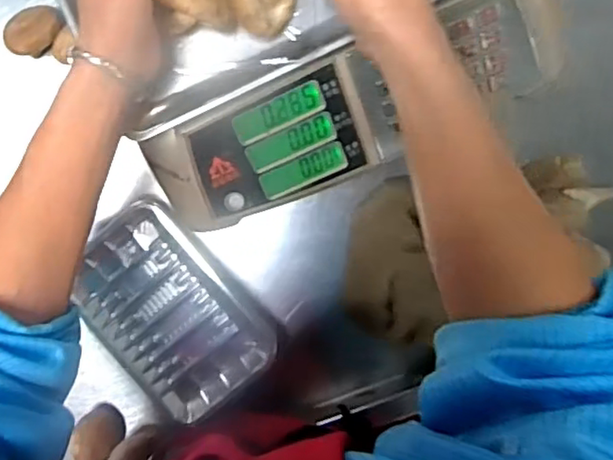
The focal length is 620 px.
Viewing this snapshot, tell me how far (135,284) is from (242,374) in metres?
0.12

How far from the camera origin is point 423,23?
0.36 m

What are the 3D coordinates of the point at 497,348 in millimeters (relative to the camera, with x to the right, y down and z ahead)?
(91, 59, 343)

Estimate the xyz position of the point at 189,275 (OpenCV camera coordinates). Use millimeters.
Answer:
(-108, 40, 547)

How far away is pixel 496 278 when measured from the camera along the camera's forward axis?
1.218ft

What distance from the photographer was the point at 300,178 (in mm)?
540

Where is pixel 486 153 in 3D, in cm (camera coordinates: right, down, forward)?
(9.3, -4.3, 36.4)

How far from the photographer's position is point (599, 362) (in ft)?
1.07

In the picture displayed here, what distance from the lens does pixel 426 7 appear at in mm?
364

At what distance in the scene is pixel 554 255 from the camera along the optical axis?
14.54 inches

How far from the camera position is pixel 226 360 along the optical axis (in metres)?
0.55

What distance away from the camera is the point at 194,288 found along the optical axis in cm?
54.8

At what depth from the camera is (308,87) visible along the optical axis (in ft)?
1.62
